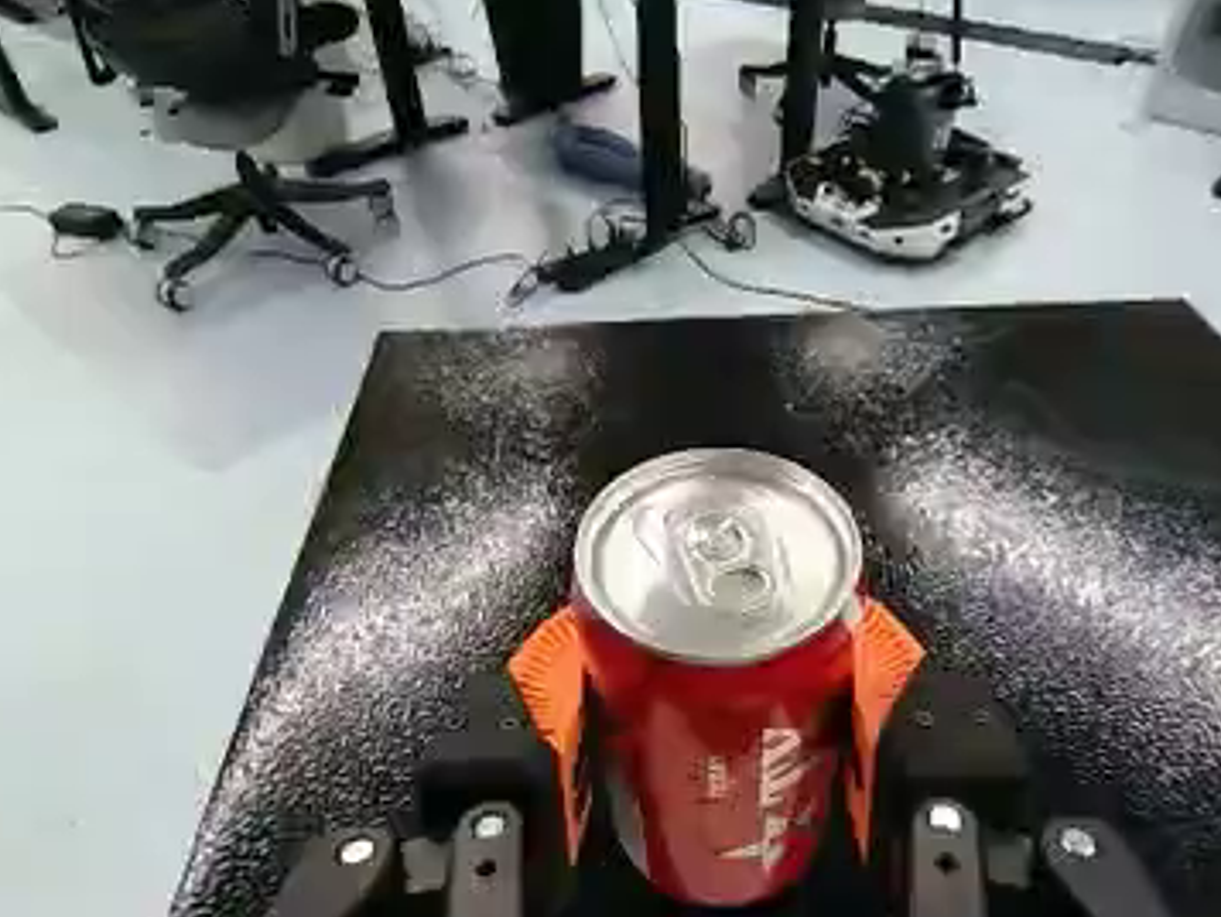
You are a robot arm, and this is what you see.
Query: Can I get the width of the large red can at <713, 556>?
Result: 4.9 centimetres
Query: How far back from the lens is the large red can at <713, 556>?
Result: 15.8 centimetres
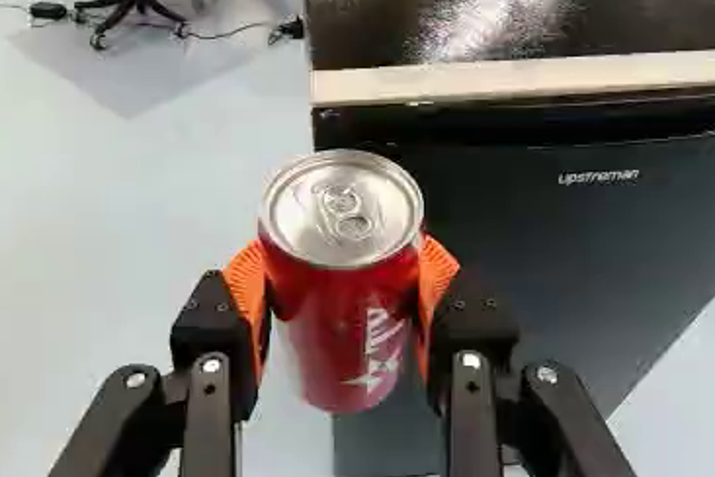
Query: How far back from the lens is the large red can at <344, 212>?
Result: 15.8 centimetres
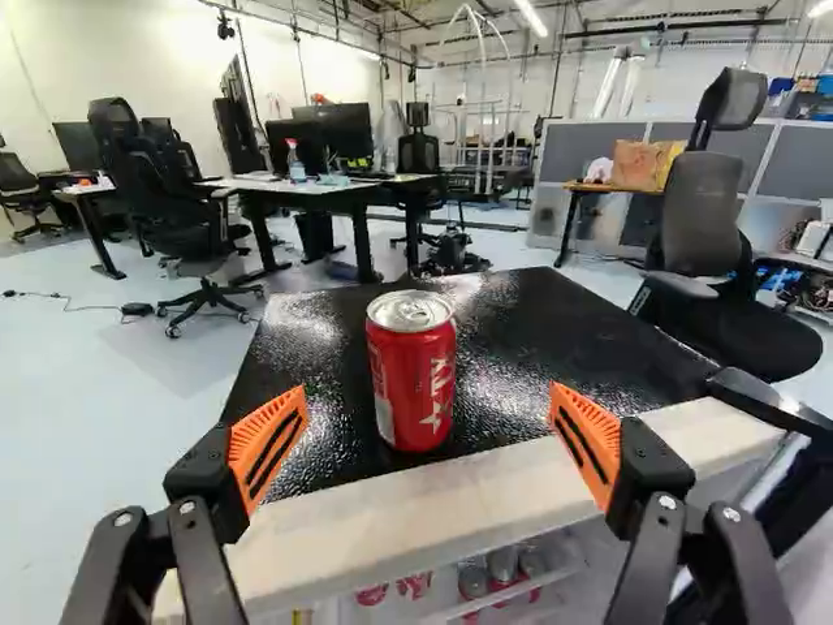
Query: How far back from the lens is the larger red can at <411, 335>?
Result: 17.8 centimetres
